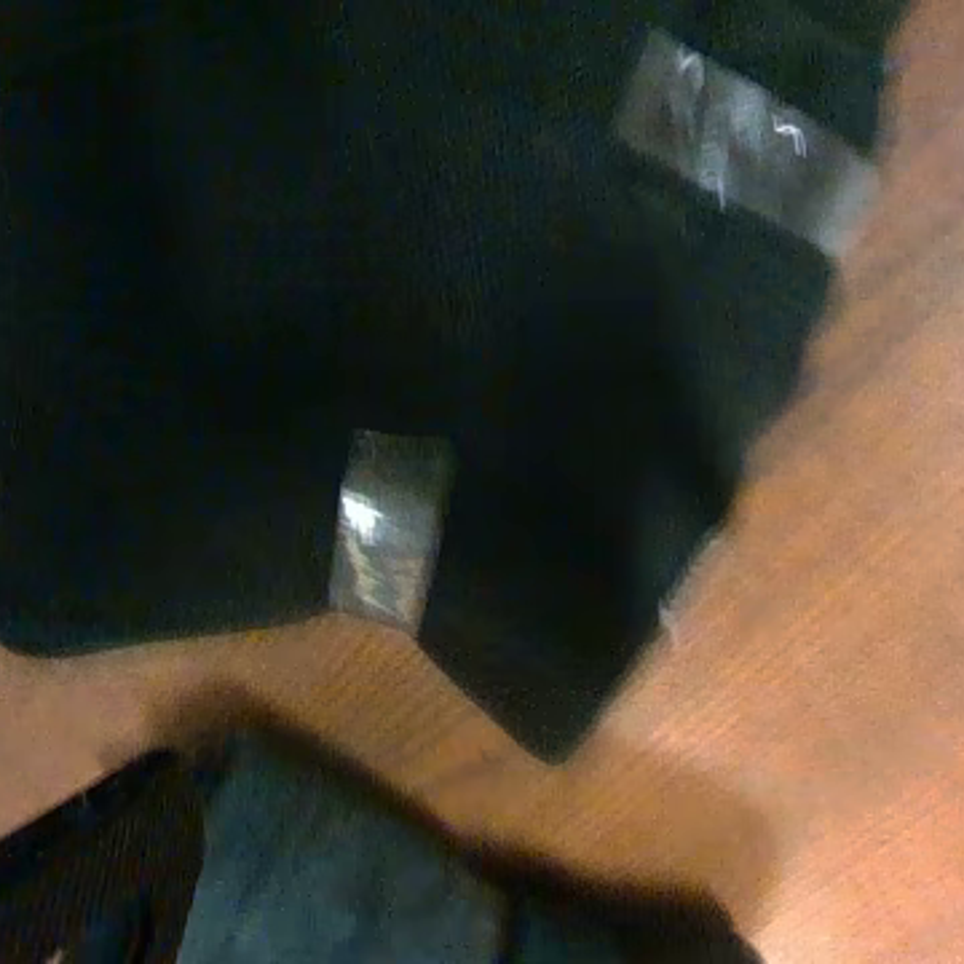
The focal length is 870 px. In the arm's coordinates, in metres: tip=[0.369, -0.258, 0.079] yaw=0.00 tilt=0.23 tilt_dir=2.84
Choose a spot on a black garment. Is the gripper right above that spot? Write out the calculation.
Black garment: at (314, 228)
Where the gripper would land: (652, 515)
Gap right in the picture ≈ -0.065 m
Gap up in the picture ≈ 0.052 m
Picture right, in the arm's axes = (cos(yaw), sin(yaw)) = (cos(0.00), sin(0.00)) = (1.000, 0.000)
Picture up, in the arm's axes = (-sin(yaw), cos(yaw)) = (0.000, 1.000)
Move = gap right × picture right + gap up × picture up = -0.065 × (1.000, 0.000) + 0.052 × (0.000, 1.000) = (-0.065, 0.052) m
New position = tip + move = (0.369, -0.258) + (-0.065, 0.052) = (0.304, -0.206) m
Length of the move = √((-0.065)² + 0.052²) = 0.083 m
Lined up (within 0.02 m)? 0.083 ≥ 0.02, so no
